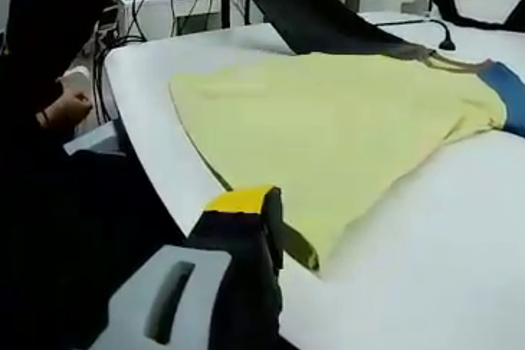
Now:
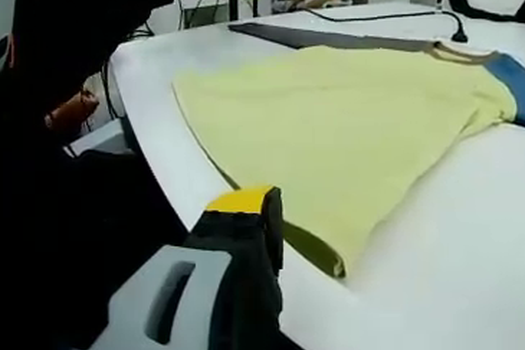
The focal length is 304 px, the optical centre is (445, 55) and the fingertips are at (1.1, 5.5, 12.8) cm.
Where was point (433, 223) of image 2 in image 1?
[414, 223]
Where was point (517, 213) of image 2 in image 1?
[503, 217]
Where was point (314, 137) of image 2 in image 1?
[304, 139]
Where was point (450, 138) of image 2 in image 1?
[435, 143]
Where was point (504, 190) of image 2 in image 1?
[490, 194]
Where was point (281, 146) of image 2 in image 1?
[272, 147]
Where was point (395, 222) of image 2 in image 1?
[375, 220]
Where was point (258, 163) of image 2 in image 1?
[251, 164]
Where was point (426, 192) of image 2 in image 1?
[410, 193]
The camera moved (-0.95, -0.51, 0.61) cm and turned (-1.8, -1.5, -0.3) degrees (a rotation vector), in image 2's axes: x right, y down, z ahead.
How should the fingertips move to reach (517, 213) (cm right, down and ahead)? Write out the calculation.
Match in image 1: (503, 217)
Lens distortion: too large to triangulate
Estimated depth ≈ 17.3 cm
Right of the camera ≈ 4.6 cm
Down from the camera ≈ 10.2 cm
Offset = (right, down, depth) − fingertips = (4.6, 10.2, 17.3) − (1.1, 5.5, 12.8) = (3.5, 4.7, 4.5) cm
Is that point where the fingertips would close? no
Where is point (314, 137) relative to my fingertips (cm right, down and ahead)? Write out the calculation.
Match in image 1: (304, 139)
Lens distortion: too large to triangulate
Estimated depth ≈ 22.9 cm
Right of the camera ≈ -10.9 cm
Down from the camera ≈ 6.8 cm
Offset = (right, down, depth) − fingertips = (-10.9, 6.8, 22.9) − (1.1, 5.5, 12.8) = (-12.0, 1.3, 10.1) cm
Is that point where the fingertips would close? no
